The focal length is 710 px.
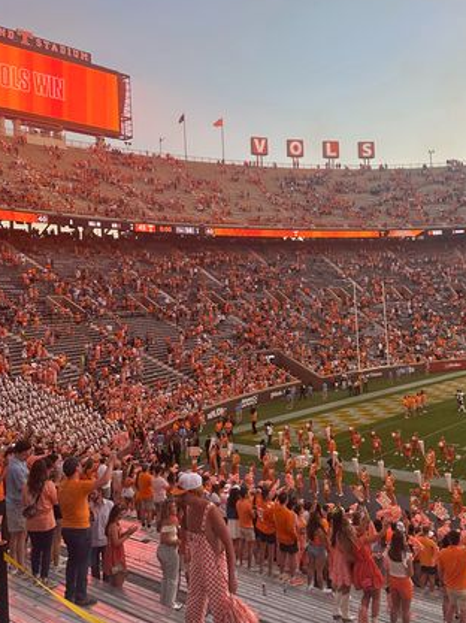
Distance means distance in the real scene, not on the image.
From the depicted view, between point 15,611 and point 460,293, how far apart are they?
179 feet

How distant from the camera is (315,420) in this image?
32.4 metres

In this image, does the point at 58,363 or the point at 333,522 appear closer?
the point at 333,522

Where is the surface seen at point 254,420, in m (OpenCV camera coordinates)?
(0.90, 4.42, 29.32)

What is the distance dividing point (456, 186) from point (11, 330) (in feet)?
178

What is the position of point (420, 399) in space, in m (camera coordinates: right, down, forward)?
(8.54, 3.99, 32.32)

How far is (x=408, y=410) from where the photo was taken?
31.9 meters

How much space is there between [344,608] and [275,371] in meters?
31.1

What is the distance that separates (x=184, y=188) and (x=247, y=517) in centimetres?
5201

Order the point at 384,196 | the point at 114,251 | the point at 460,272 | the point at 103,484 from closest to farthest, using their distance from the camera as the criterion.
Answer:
the point at 103,484, the point at 114,251, the point at 460,272, the point at 384,196

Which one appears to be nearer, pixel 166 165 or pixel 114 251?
pixel 114 251

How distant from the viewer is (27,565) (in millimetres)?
8557

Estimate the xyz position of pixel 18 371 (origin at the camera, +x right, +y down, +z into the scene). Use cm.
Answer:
(-845, 232, 2860)

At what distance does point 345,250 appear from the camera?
208 ft

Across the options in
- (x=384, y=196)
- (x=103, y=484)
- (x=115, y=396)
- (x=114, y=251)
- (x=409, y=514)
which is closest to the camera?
(x=103, y=484)

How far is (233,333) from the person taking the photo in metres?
43.0

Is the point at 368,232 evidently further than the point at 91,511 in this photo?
Yes

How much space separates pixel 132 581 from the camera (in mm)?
8645

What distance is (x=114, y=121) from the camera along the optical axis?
5585cm

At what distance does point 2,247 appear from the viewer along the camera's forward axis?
4169 centimetres

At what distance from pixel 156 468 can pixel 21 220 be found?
33.6 metres

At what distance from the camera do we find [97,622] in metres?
4.58

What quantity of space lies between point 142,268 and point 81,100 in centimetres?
1560
